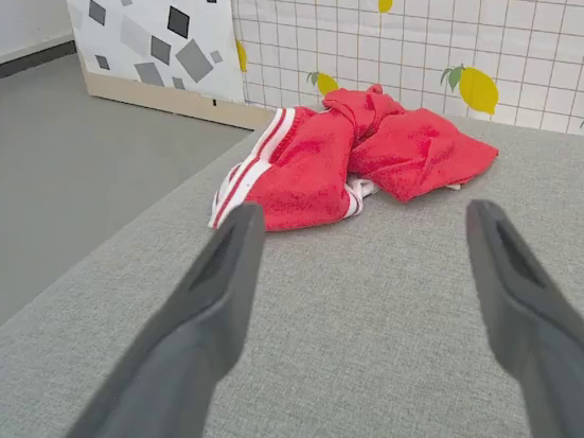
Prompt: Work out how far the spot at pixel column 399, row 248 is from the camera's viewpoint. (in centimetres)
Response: 34.4 centimetres

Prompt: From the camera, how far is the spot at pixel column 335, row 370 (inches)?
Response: 10.8 inches

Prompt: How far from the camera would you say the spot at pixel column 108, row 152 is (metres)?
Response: 1.313 metres

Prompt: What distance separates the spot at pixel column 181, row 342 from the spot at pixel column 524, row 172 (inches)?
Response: 15.5 inches

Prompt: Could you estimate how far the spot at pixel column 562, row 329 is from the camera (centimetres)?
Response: 7.3 centimetres

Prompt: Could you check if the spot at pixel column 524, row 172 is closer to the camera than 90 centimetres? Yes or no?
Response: yes

